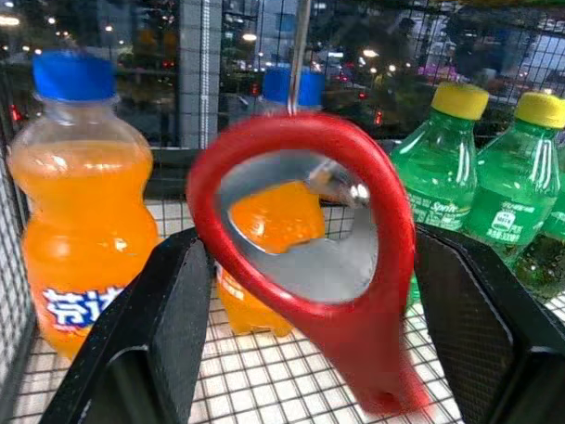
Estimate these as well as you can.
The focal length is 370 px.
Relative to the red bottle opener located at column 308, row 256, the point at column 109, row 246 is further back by 8 cm.
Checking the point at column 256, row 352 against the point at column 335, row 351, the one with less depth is the point at column 335, row 351.
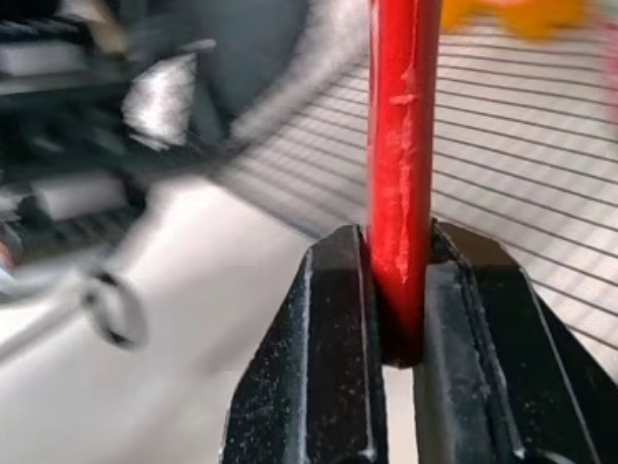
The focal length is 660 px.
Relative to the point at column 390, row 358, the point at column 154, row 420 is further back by 22 cm.
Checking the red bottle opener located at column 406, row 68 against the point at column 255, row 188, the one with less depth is the red bottle opener located at column 406, row 68.
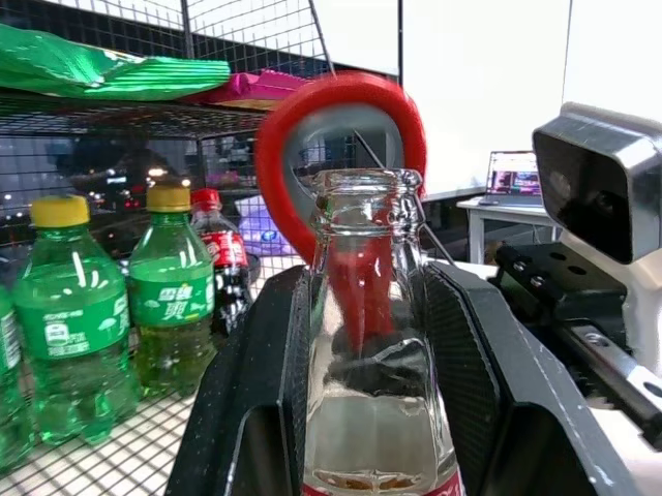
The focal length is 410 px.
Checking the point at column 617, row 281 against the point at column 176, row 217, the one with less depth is the point at column 617, row 281.
